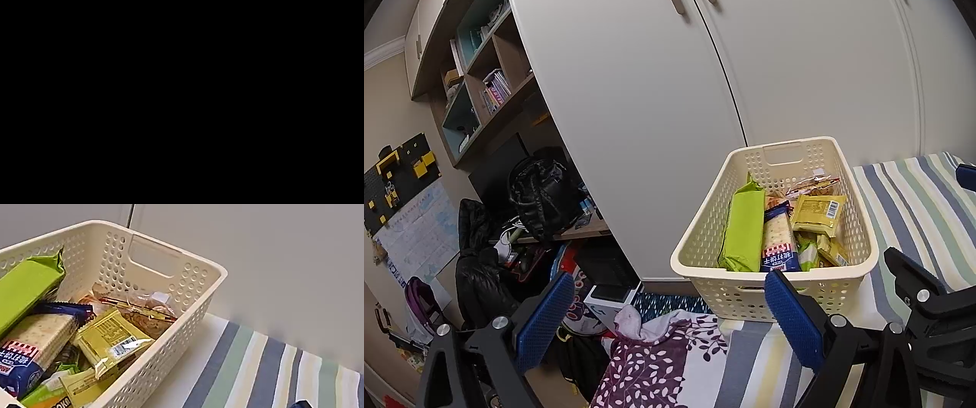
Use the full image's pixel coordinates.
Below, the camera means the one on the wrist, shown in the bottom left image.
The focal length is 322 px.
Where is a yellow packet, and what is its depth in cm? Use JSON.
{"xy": [111, 335], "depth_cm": 25.7}
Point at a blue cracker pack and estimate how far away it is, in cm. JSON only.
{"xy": [33, 343], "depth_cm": 24.1}
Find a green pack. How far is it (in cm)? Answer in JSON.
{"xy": [7, 298], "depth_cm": 24.0}
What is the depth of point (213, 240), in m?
0.424
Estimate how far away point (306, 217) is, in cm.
36.7
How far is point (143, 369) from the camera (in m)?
0.215
